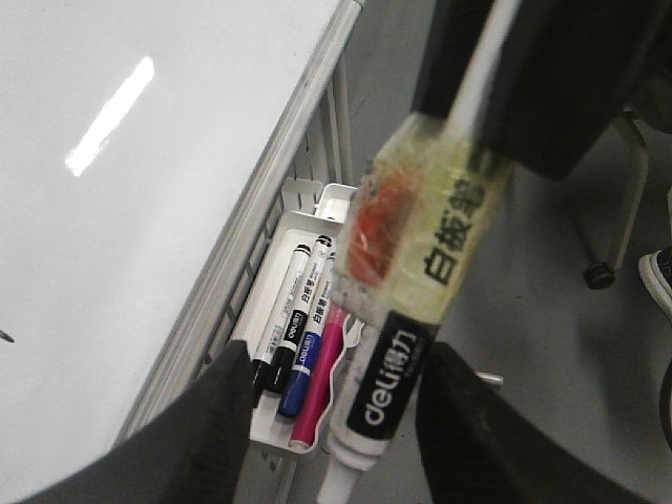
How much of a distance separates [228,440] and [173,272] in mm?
166

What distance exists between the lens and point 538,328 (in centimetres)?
119.1

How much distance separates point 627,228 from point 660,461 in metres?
0.475

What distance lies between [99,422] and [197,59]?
0.192 metres

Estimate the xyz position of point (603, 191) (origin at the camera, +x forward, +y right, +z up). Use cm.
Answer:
(142.0, 72.5, 10.8)

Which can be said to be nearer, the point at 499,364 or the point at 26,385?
the point at 26,385

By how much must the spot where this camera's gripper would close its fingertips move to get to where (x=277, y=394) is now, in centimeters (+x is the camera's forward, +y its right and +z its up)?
(27.4, -4.4, -8.9)

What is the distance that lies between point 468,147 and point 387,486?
106.0 cm

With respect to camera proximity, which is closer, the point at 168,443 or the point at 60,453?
the point at 168,443

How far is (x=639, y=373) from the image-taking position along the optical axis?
1123 millimetres

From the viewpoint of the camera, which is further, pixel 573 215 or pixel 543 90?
pixel 573 215

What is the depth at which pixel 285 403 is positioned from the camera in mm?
379

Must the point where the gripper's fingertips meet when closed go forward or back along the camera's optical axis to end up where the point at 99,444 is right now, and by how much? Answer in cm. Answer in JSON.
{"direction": "forward", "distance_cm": 8.8}

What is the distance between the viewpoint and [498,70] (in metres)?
0.100

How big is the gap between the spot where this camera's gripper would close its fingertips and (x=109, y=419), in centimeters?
13.6

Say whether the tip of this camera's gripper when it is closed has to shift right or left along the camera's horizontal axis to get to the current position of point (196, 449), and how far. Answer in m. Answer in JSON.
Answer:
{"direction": "left", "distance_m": 0.019}

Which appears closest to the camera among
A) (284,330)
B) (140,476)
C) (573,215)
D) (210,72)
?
(140,476)

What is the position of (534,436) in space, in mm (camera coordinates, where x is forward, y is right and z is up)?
(79, 30, -31)

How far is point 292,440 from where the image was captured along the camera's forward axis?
0.363 m

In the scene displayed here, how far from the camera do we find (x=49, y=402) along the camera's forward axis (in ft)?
0.640

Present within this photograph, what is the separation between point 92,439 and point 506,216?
4.304 feet

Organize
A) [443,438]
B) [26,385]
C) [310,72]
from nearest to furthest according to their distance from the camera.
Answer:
[443,438]
[26,385]
[310,72]

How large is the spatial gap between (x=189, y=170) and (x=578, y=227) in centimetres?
129.5

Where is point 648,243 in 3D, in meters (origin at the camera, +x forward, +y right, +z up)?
(1.257, 0.749, -0.029)

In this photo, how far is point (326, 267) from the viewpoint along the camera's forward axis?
0.451 meters

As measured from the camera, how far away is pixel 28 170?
8.33 inches

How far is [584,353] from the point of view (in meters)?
1.155
